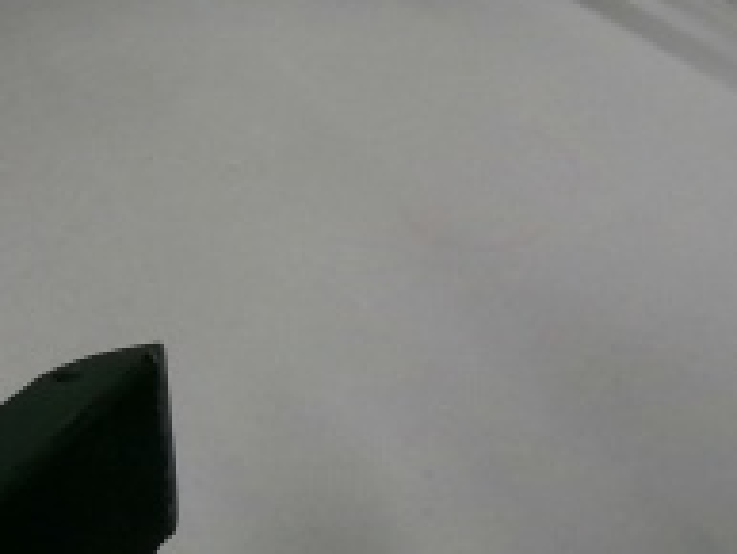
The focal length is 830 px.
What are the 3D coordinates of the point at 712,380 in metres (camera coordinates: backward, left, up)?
(-0.137, -0.060, -0.018)

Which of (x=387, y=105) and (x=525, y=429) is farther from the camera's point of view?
(x=387, y=105)

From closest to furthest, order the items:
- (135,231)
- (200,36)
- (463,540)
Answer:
(463,540) → (135,231) → (200,36)

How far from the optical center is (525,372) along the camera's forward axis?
0.146m

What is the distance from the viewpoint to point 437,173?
0.185 meters

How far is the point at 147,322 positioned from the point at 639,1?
0.483 ft

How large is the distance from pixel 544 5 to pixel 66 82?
129mm

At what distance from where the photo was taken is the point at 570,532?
125 mm

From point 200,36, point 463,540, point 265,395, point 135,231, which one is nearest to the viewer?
point 463,540

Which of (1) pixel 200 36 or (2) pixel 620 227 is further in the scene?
(1) pixel 200 36

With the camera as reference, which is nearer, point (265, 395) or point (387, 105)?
point (265, 395)

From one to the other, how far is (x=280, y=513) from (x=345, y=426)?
0.062 feet

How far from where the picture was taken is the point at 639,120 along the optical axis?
0.184m

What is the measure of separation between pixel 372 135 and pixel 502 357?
0.071 meters

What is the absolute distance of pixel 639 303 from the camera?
15.1 cm

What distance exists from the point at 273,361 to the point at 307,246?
29mm

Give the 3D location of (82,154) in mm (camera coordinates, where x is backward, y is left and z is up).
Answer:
(-213, 69, 29)

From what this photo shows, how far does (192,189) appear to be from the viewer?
7.75 inches

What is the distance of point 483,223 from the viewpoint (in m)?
0.172

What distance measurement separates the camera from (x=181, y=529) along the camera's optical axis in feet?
0.459

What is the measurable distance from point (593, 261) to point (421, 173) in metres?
0.046

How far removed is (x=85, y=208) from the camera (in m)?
0.200

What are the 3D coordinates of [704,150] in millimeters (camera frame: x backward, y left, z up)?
(-174, -73, 27)
